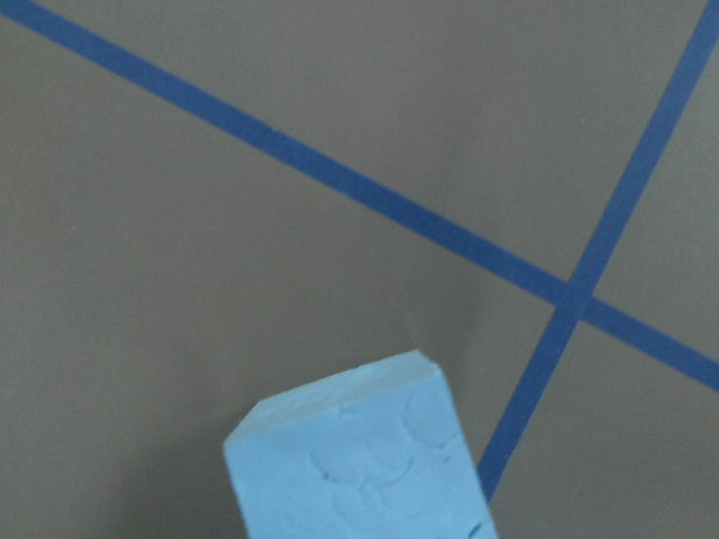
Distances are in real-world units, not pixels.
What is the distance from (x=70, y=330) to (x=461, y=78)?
17.4cm

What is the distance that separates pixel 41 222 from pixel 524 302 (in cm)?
18.3

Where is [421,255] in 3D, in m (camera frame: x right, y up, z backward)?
(0.023, 0.006, -0.195)

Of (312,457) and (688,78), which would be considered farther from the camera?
(688,78)

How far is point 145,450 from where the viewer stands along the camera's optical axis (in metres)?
0.191

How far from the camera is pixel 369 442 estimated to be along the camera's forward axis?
0.135 meters

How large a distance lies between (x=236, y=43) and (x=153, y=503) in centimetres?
17.4

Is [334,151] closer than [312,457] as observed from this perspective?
No

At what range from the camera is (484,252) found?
0.642ft

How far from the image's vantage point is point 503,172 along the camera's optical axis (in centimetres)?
19.7

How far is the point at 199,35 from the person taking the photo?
7.76 inches

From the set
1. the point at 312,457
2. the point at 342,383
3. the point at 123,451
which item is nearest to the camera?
the point at 312,457

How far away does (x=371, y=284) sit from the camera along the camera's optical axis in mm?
195

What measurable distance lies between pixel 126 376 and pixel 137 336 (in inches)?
0.60

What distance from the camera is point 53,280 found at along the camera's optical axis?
193mm

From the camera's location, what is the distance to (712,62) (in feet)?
0.653

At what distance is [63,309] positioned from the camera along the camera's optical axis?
193 mm

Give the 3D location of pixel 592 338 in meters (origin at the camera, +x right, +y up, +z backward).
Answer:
(0.087, -0.025, -0.195)

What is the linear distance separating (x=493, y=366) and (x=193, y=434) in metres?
0.113

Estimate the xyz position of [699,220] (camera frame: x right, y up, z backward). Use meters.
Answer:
(0.129, 0.019, -0.197)

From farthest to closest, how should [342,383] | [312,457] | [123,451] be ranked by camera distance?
[123,451] > [342,383] > [312,457]

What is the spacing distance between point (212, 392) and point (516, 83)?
0.162m

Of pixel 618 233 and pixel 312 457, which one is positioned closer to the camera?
pixel 312 457
